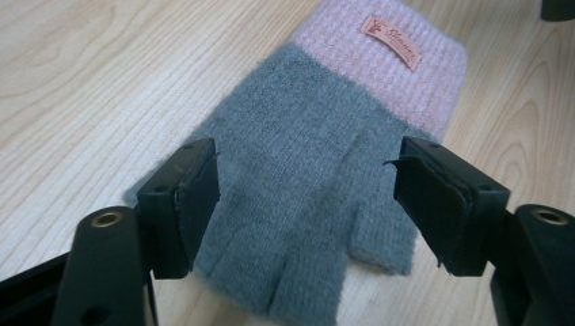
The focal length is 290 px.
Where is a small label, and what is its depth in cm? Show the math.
Position in the image: (377, 29)
Edge pixels: (367, 19), (419, 60)
Size in pixels = √((419 - 367)² + (60 - 19)²) = 66 px
True size ≈ 3.1 cm
Depth = focal length · true size / size in pixels = 290 · 3.1 / 66 = 13.6 cm
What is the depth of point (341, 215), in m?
0.13
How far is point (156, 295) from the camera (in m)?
0.12
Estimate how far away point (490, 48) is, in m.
0.20
